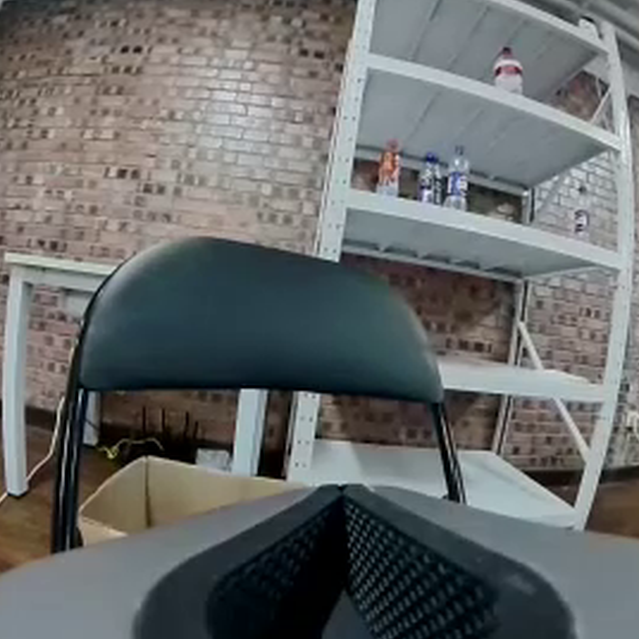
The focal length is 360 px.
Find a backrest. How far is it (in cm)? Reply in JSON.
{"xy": [249, 323], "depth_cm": 39.2}
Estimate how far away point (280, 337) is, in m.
0.406
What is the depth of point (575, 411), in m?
1.650
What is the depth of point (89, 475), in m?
1.114
